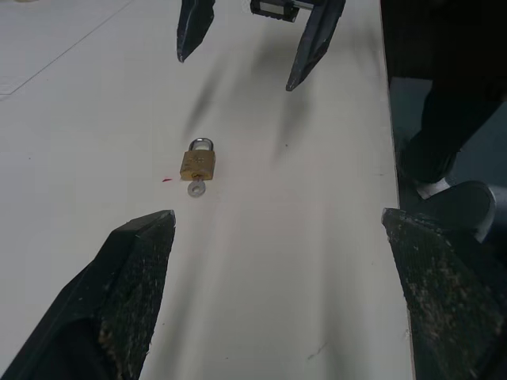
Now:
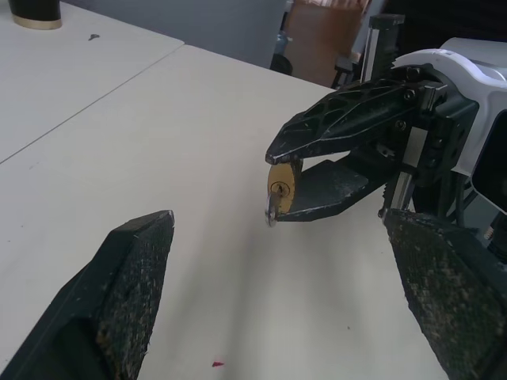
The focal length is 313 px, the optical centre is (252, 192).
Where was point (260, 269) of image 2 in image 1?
[212, 120]
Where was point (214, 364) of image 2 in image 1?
[164, 181]
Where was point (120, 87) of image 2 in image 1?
[103, 26]
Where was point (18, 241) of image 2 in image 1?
[23, 133]
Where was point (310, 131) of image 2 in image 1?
moved
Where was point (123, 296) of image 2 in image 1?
on the gripper
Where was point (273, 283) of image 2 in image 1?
[223, 127]
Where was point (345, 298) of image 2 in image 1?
[292, 127]
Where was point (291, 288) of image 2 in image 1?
[239, 128]
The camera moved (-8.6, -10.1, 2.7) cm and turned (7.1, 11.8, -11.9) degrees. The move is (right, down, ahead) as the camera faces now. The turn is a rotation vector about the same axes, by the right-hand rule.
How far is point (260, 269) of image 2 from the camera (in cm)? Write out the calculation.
Same point in image 1: (212, 120)
Lens distortion: small
Corrected for the turn = (212, 120) rotated by (-7.1, -11.8, 11.9) degrees = (158, 144)
Parallax in y = 144 - 269 = -125 px
Pixels from centre = 144 - 192 = -48 px
Depth = (focal length * move down - pixels from centre * move ahead) / parallax = (313 * (-10.1) - (-48) * 2.7) / (-125) = (-3161.3 - (-129.6)) / (-125) = -3031.7 / (-125) = 24.3 cm
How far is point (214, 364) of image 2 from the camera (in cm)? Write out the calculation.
Same point in image 1: (164, 181)
Lens distortion: small
Corrected for the turn = (164, 181) rotated by (-7.1, -11.8, 11.9) degrees = (90, 194)
Parallax in y = 194 - 364 = -170 px
Pixels from centre = 194 - 192 = 2 px
Depth = (focal length * move down - pixels from centre * move ahead) / parallax = (313 * (-10.1) - 2 * 2.7) / (-170) = (-3161.3 - 5.4) / (-170) = -3166.7 / (-170) = 18.6 cm
